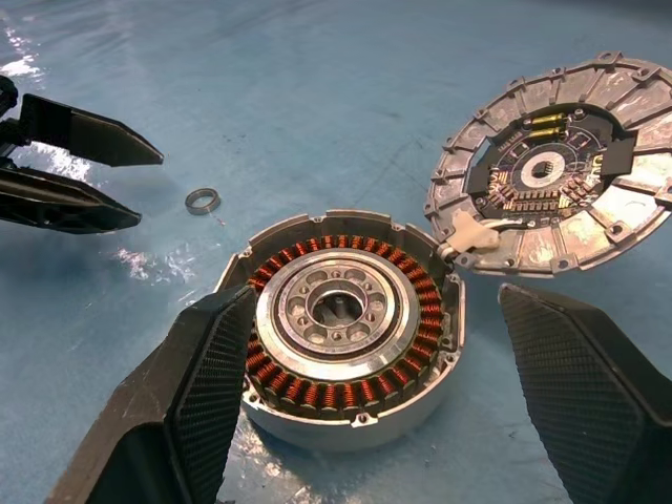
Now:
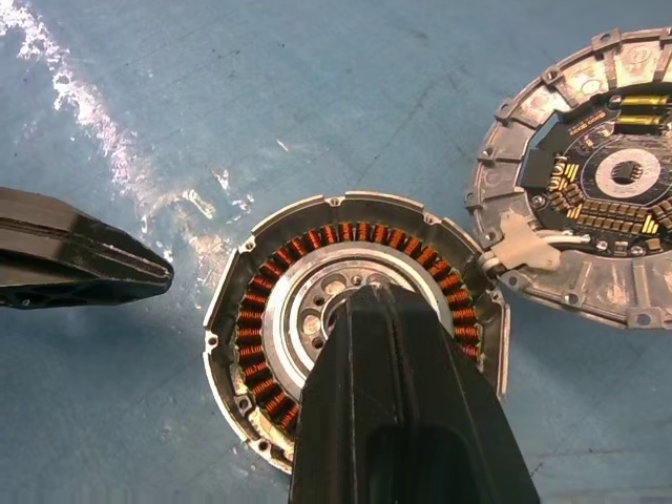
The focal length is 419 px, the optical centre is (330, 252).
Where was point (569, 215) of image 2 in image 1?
[505, 208]
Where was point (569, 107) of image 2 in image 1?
[495, 132]
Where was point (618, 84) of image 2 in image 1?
[527, 111]
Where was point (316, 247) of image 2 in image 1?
[302, 254]
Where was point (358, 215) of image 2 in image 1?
[338, 230]
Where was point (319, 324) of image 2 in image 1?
[304, 308]
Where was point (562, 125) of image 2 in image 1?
[494, 147]
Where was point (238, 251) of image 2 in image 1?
[237, 256]
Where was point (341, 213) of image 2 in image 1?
[324, 229]
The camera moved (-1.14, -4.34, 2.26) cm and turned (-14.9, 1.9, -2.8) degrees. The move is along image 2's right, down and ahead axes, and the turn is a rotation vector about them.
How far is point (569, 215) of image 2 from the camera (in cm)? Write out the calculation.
Same point in image 1: (505, 208)
Lens distortion: small
Corrected for the turn = (505, 208) rotated by (14.9, -1.9, 2.8) degrees = (504, 103)
Parallax in y = 103 - 215 = -112 px
Pixels from centre = 103 - 252 = -149 px
Depth = (focal length * move down - pixels from centre * move ahead) / parallax = (419 * (-4.34) - (-149) * 2.26) / (-112) = (-1818.46 - (-336.74)) / (-112) = -1481.72 / (-112) = 13.2 cm
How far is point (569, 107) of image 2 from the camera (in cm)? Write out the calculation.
Same point in image 1: (495, 132)
Lens distortion: small
Corrected for the turn = (495, 132) rotated by (14.9, -1.9, 2.8) degrees = (506, 13)
Parallax in y = 13 - 107 = -94 px
Pixels from centre = 13 - 252 = -239 px
Depth = (focal length * move down - pixels from centre * move ahead) / parallax = (419 * (-4.34) - (-239) * 2.26) / (-94) = (-1818.46 - (-540.14)) / (-94) = -1278.32 / (-94) = 13.6 cm
